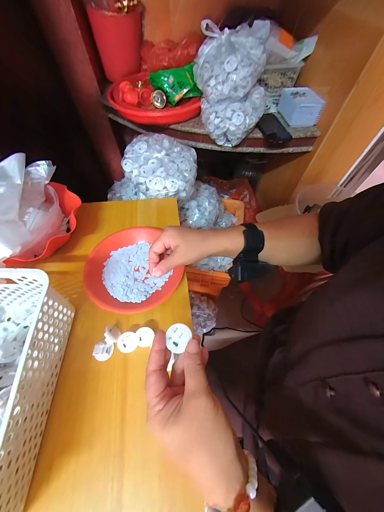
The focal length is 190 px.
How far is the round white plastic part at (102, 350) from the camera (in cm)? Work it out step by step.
Edges: (106, 342), (97, 361)
Actual size ≈ 3.5 cm
Size in the image = √((106 - 97)² + (361 - 342)²) = 21 px
Depth = focal length × actual size / size in the image = 190 × 3.5 / 21 = 31.7 cm
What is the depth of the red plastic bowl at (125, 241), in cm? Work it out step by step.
Edges: (83, 272), (184, 271)
Actual size ≈ 20.9 cm
Size in the image = √((184 - 83)² + (272 - 271)²) = 101 px
Depth = focal length × actual size / size in the image = 190 × 20.9 / 101 = 39.3 cm
